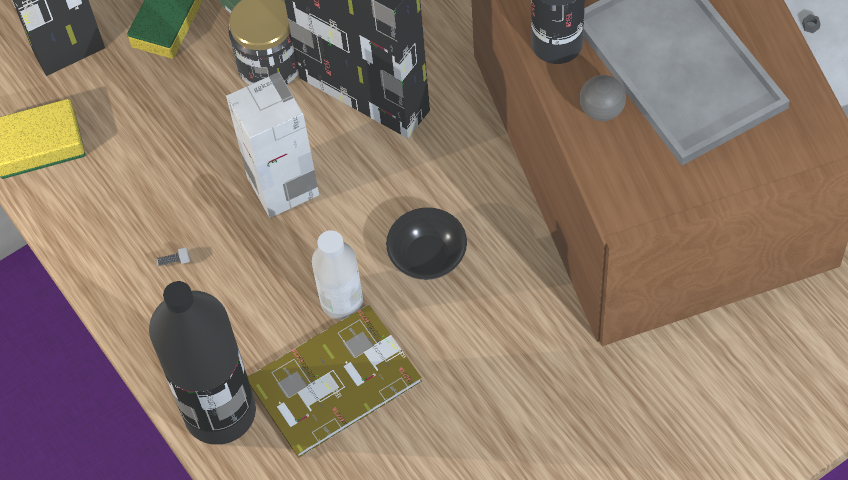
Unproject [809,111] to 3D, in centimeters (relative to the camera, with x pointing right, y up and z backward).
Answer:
(43.7, 14.6, -215.6)

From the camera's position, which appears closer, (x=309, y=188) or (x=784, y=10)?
(x=784, y=10)

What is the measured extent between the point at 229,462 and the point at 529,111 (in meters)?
0.548

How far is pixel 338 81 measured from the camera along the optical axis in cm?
244.6

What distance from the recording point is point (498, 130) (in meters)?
2.457

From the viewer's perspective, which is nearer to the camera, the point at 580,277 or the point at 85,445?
the point at 580,277

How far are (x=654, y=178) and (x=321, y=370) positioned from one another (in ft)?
1.556

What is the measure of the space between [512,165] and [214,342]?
54.2 cm

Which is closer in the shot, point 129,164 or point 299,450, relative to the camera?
point 299,450

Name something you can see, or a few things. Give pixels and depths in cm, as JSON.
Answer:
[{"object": "bowl", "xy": [426, 243], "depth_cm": 237.8}, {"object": "bolt", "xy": [174, 258], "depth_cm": 237.4}]

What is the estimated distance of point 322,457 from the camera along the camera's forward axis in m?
2.252

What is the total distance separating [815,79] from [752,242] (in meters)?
0.200

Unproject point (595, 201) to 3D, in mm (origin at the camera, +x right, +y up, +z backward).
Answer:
(191, 43, -2114)

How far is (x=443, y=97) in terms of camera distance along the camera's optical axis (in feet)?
8.153

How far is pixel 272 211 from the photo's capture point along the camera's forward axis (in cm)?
240.0

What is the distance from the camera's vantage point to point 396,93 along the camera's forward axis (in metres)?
2.373

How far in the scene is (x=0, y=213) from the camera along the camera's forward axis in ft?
10.167

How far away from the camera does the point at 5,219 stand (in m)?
3.120
